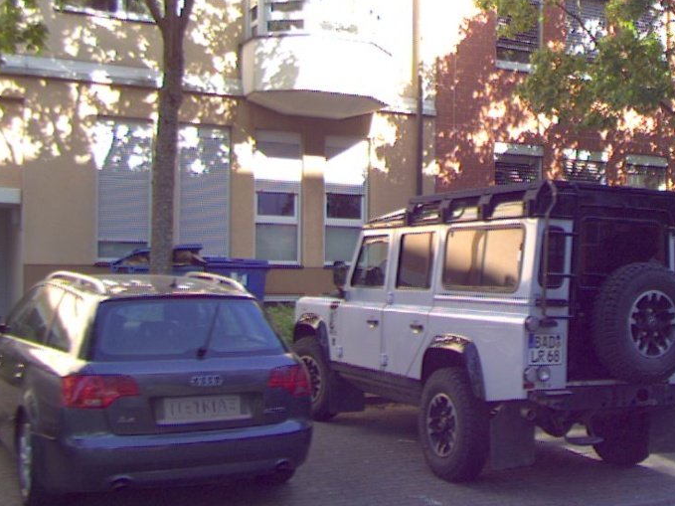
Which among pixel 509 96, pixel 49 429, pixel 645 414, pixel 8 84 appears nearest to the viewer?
pixel 49 429

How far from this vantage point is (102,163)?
1755cm

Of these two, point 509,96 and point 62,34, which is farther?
point 509,96

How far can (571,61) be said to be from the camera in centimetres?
1647

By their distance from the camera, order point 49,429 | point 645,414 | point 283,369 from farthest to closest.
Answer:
1. point 645,414
2. point 283,369
3. point 49,429

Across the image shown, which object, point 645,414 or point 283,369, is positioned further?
point 645,414

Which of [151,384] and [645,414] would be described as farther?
[645,414]

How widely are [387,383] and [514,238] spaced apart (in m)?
2.29

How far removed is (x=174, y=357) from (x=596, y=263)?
2.73 meters

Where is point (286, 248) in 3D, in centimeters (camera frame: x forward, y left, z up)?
(1894, 90, 8)

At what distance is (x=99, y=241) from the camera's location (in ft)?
57.9

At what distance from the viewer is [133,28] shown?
17.7m

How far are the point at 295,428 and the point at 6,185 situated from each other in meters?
12.1

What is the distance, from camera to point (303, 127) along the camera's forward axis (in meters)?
18.8

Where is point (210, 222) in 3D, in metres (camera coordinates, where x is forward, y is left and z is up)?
(18.25, 2.23, 0.52)

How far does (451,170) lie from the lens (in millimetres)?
19986

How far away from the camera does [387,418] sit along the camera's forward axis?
9351 millimetres

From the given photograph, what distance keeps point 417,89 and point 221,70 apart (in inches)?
155

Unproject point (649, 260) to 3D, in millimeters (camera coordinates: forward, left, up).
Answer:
(6466, -2135, -48)

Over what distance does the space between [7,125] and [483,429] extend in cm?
1275

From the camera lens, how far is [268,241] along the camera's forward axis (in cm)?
1880

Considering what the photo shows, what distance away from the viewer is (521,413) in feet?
21.0

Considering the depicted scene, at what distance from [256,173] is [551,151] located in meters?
6.56
